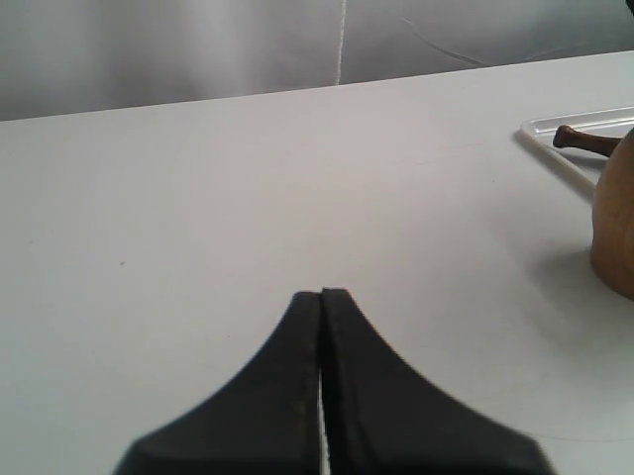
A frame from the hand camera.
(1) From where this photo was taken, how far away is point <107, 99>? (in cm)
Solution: 66.9 cm
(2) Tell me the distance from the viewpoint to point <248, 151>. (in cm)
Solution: 52.4 cm
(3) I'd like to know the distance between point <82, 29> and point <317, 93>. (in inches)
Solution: 11.6 in
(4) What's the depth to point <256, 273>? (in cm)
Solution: 39.1 cm
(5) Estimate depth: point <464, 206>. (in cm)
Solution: 42.4 cm
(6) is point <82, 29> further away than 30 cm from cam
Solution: yes
